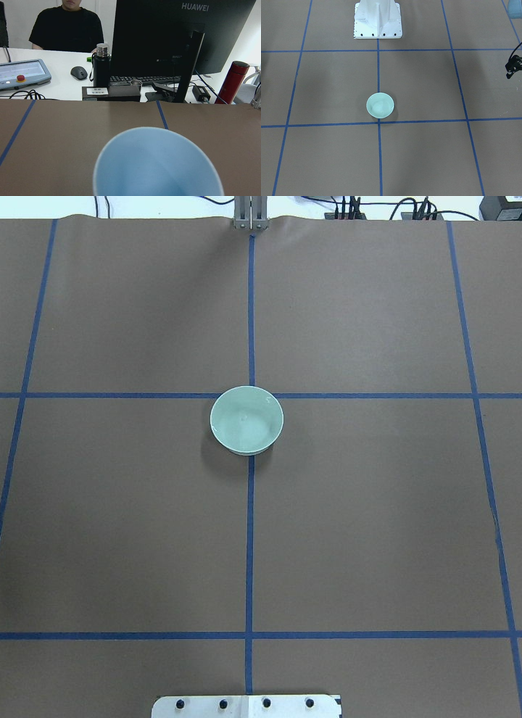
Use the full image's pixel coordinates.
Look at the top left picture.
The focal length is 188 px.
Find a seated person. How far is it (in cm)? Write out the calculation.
Location: (67, 26)
Edges: (34, 23), (101, 27)
Size in pixels = √((101 - 34)² + (27 - 23)²) = 67 px
True size ≈ 49.5 cm
Depth = focal length · true size / size in pixels = 188 · 49.5 / 67 = 138.9 cm
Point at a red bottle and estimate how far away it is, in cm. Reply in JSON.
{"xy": [232, 83], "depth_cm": 73.4}
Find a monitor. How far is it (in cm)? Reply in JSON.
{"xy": [179, 36], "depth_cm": 66.5}
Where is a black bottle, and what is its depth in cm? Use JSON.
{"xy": [101, 65], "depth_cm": 70.7}
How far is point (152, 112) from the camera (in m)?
0.585
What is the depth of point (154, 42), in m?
0.657
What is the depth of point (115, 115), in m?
0.554
